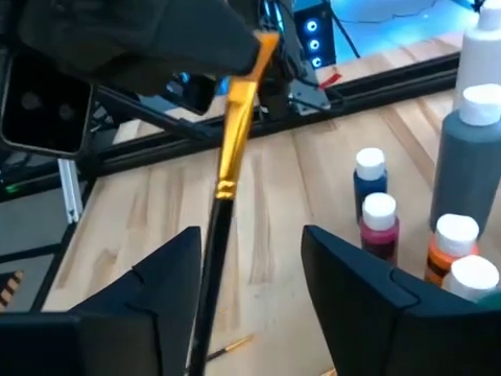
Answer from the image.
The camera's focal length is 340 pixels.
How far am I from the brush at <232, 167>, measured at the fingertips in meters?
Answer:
0.026 m
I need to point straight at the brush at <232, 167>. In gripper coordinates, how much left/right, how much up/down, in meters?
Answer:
0.009 m left / 0.022 m up
